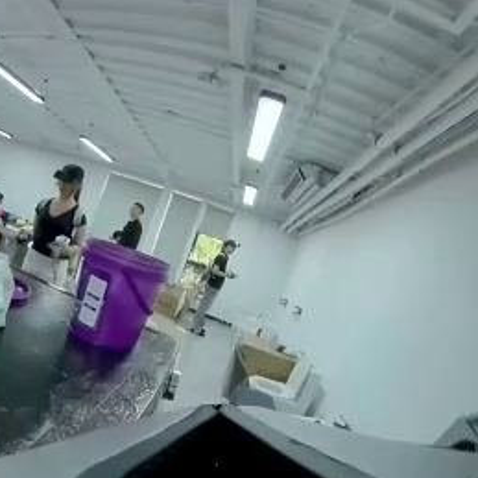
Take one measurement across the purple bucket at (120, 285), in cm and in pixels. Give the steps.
Physical span ~ 12.7 cm
Edge pixels: (78, 286), (150, 310)
Span in pixels = sqrt((150 - 78)**2 + (310 - 286)**2) = 76 px
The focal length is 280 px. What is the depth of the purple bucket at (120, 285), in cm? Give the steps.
Depth = focal length * physical span / span in pixels = 280 * 12.7 / 76 = 46.8 cm
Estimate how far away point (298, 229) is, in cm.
462.8
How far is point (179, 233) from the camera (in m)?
4.366
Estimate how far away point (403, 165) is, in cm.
196.7
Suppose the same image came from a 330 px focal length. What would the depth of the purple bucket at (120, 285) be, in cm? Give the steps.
Depth = focal length * physical span / span in pixels = 330 * 12.7 / 76 = 55.1 cm
